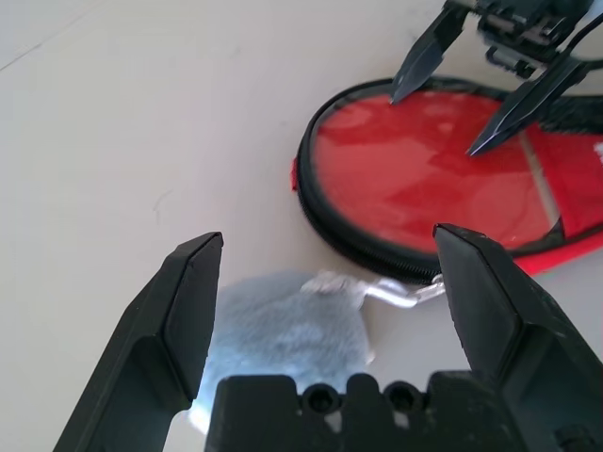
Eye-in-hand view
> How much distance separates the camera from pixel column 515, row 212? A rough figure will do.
0.24 m
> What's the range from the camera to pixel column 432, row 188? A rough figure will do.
0.25 m
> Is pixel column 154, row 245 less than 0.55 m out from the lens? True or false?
True
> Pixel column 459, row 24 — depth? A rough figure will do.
0.28 m
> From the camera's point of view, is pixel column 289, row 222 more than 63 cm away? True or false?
False
